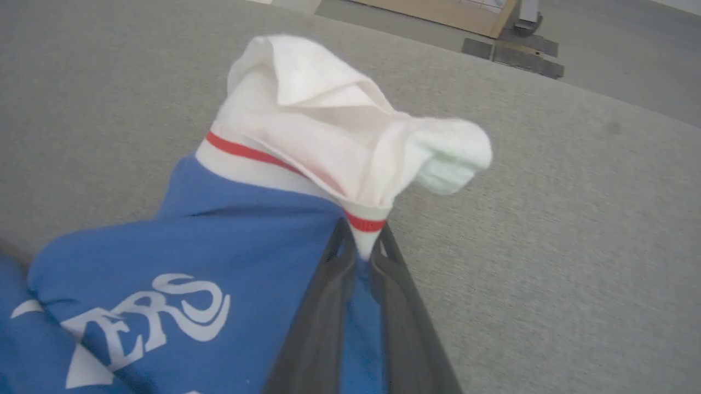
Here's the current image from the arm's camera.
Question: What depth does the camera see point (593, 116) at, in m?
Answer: 0.210 m.

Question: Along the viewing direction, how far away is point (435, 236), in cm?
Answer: 17.3 cm.

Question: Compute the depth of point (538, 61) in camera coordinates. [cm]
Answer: 64.6 cm.

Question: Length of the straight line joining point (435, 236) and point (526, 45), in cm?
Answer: 73.4 cm.

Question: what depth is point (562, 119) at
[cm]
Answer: 20.8 cm.

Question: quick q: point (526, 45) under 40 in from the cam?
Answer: Yes.

